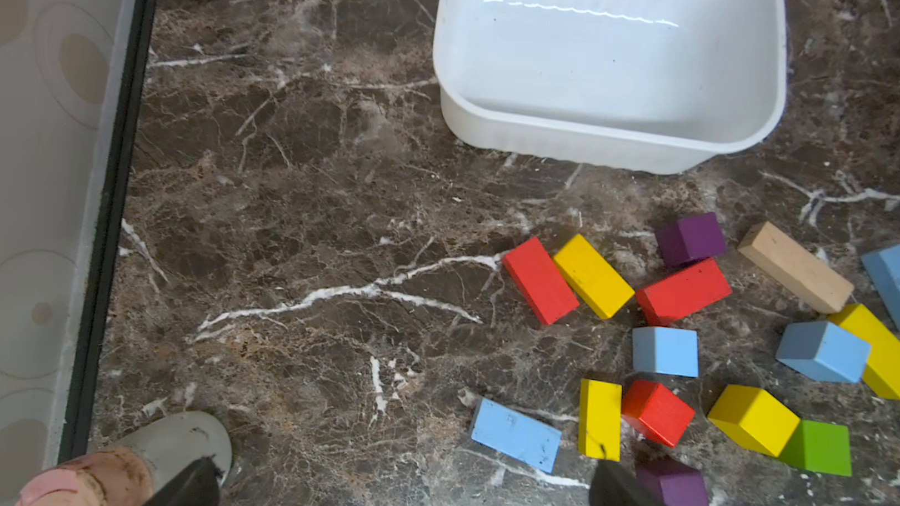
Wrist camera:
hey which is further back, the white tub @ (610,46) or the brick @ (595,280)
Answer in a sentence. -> Of the white tub @ (610,46) and the brick @ (595,280), the more remote from the camera is the white tub.
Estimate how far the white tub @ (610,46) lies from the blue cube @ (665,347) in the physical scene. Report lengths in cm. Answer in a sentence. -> The distance separating the blue cube @ (665,347) and the white tub @ (610,46) is roughly 24.9 cm.
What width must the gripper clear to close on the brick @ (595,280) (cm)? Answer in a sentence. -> The span of the brick @ (595,280) from edge to edge is 3.3 cm.
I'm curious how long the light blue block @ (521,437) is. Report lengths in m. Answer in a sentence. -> A ruler laid along the light blue block @ (521,437) would read about 0.062 m.
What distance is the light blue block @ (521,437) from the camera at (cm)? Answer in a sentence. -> The depth of the light blue block @ (521,437) is 26.7 cm.
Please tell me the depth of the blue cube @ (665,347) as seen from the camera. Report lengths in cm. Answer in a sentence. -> The blue cube @ (665,347) sits 26.0 cm from the camera.
